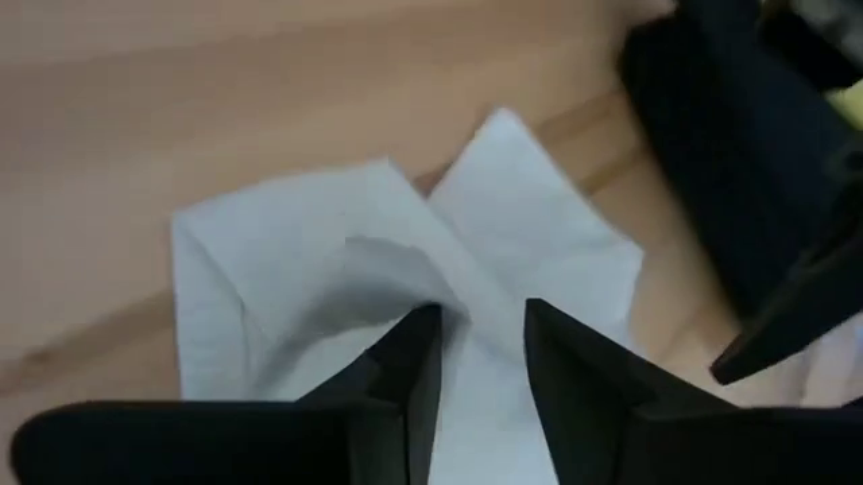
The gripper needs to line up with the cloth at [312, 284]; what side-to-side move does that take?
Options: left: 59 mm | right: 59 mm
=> left: 59 mm
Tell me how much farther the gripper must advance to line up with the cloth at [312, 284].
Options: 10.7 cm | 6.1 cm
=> 6.1 cm
